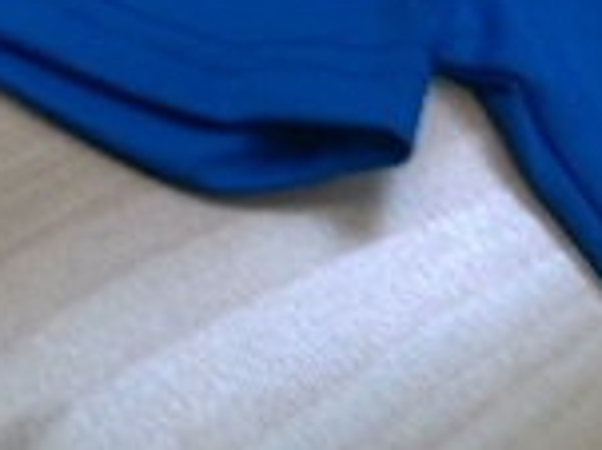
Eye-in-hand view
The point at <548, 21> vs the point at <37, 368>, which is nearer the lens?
the point at <37, 368>
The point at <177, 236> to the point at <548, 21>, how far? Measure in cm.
8.1 cm
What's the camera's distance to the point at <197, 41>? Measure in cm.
15.6 cm
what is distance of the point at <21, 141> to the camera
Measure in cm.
14.4 cm
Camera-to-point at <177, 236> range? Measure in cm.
13.9 cm
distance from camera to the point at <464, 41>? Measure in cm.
15.9 cm
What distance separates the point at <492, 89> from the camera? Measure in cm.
15.5 cm
